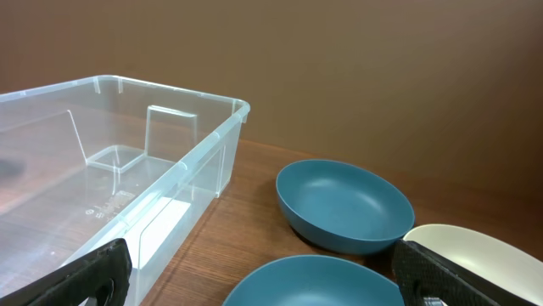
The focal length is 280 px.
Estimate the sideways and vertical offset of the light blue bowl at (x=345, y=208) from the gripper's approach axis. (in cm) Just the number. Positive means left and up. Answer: (-12.4, -20.0)
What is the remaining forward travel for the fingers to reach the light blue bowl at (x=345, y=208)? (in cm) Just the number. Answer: 30.1
